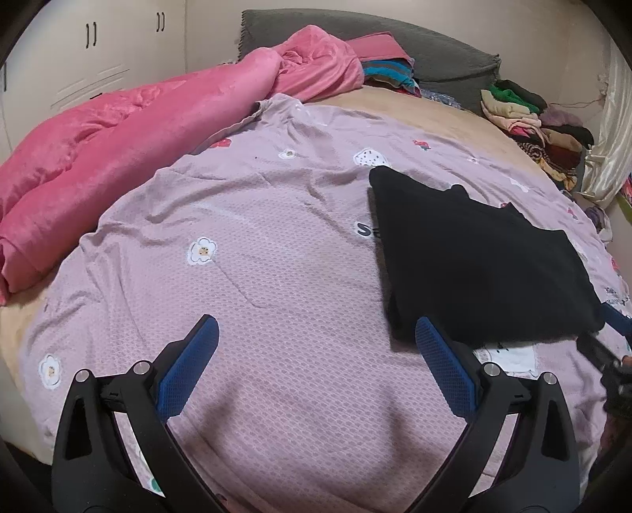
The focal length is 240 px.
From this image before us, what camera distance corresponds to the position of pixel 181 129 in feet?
1.076

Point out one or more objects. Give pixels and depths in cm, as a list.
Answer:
- pink blanket (119,146): 25.4 cm
- grey headboard (448,62): 125.6 cm

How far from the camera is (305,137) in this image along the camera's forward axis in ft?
1.438

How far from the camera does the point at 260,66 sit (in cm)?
52.0

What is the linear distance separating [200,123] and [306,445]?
0.477 m

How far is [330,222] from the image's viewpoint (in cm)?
26.2

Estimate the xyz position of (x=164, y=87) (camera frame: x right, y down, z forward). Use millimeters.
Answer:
(-456, -496, 501)

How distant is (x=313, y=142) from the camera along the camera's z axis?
42.0 centimetres

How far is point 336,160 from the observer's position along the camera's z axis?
0.364 meters

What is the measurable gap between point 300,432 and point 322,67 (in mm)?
1096

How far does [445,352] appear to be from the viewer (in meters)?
0.079

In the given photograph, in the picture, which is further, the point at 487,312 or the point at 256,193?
the point at 256,193

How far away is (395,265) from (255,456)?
189mm

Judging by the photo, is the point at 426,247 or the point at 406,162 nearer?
the point at 426,247

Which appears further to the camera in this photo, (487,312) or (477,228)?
(477,228)

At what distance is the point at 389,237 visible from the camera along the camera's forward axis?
0.236 meters

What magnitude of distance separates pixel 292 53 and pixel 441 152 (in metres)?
0.986

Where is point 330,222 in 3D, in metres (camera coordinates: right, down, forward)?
(0.016, -0.031, 0.262)
